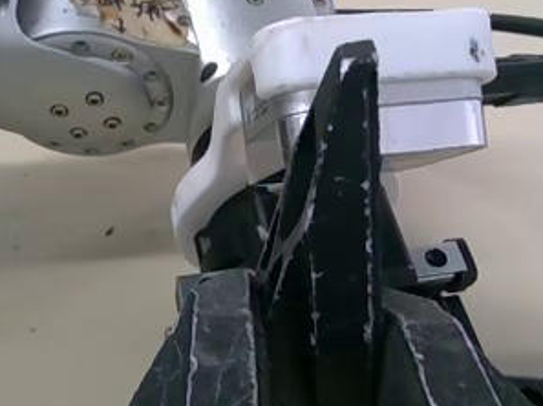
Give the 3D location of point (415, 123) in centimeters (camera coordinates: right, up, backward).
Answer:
(2.6, 1.4, -13.2)

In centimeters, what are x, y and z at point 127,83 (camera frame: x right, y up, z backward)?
(-4.2, 3.5, -21.2)

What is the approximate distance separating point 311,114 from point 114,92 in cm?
13.6

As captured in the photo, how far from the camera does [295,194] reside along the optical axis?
0.280 feet

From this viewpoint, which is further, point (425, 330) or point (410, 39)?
point (410, 39)

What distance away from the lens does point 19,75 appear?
0.203 metres

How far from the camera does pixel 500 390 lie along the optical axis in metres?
0.069

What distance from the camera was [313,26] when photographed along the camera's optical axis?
13.5cm

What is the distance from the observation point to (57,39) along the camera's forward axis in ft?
0.657

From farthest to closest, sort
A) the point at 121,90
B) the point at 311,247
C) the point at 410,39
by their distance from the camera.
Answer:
the point at 121,90 → the point at 410,39 → the point at 311,247

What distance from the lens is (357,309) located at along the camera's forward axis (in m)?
0.076

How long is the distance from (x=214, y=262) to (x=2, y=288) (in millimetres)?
90

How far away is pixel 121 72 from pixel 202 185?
0.051 metres

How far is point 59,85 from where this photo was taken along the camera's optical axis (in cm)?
20.8

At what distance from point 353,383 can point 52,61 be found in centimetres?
15.5

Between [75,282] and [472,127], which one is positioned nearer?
[472,127]

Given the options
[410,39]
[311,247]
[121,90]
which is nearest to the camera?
[311,247]

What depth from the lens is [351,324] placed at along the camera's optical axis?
76 millimetres

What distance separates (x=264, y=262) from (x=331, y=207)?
0.020 m

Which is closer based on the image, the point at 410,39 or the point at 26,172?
the point at 410,39

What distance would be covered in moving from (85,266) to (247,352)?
18.3 centimetres

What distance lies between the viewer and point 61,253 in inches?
9.65

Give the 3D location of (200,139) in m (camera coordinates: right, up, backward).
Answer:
(-0.022, 0.019, -0.225)
